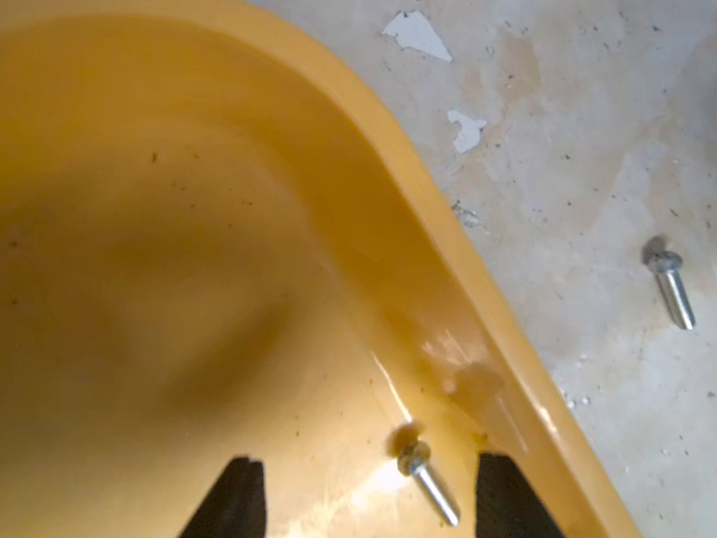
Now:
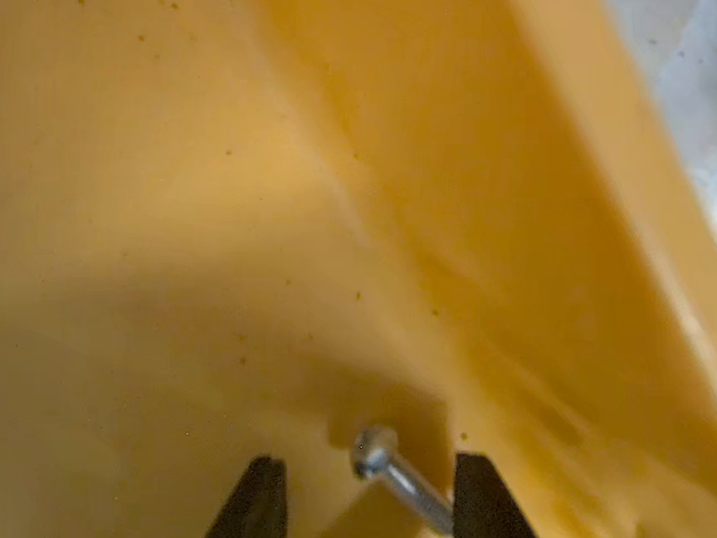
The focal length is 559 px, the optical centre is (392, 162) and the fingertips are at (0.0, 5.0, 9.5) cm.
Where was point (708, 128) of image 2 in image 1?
[632, 241]
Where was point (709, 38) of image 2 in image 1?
[630, 185]
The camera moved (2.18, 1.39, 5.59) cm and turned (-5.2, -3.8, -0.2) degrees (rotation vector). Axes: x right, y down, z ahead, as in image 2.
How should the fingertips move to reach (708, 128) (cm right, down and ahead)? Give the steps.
Same point in image 1: (632, 241)
Lens distortion: small, but non-square pixels can throw off triangulation
Estimated depth ≈ 10.7 cm
Right of the camera = (x − centre x) × depth / focal length = (708 − 392) × 10.7 / 559 = 6.0 cm
Down from the camera = (y − centre y) × depth / focal length = (128 − 162) × 10.7 / 559 = -0.7 cm
Offset = (right, down, depth) − fingertips = (6.0, -0.7, 10.7) − (0.0, 5.0, 9.5) = (6.0, -5.7, 1.2) cm
Between the fingers? no
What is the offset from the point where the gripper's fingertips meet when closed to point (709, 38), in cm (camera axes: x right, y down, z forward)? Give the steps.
Same point in image 1: (630, 185)
Lens distortion: small, but non-square pixels can throw off triangulation
Estimated depth ≈ 10.6 cm
Right of the camera ≈ 6.0 cm
Down from the camera ≈ -2.2 cm
Offset = (right, down, depth) − fingertips = (6.0, -2.2, 10.6) − (0.0, 5.0, 9.5) = (6.0, -7.2, 1.1) cm
Between the fingers? no
